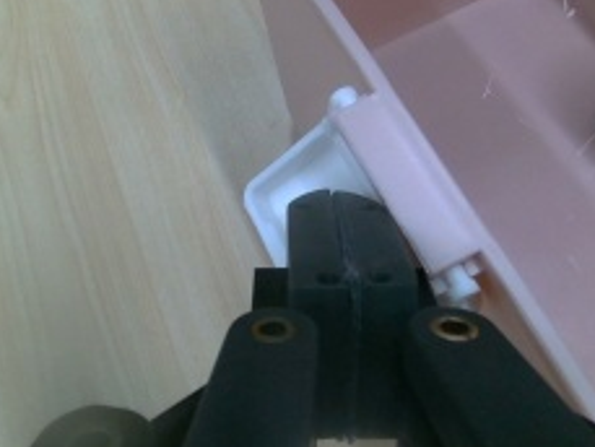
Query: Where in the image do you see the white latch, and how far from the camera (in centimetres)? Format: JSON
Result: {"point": [305, 188], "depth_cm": 9.9}
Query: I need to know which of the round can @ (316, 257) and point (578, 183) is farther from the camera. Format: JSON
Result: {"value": null}
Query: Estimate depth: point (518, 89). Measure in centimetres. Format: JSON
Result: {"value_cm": 22.9}
